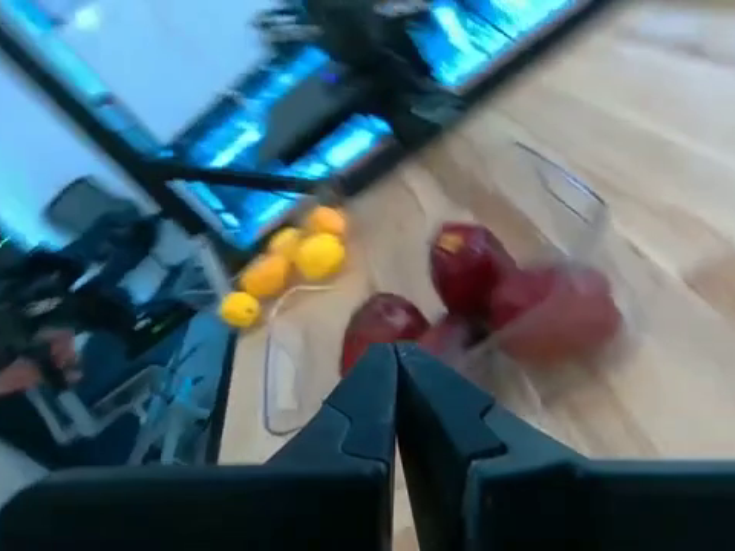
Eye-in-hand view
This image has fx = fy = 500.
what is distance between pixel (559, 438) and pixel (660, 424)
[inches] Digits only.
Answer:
2.3
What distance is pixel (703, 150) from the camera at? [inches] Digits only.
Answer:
16.3
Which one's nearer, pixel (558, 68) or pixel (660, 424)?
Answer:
pixel (660, 424)
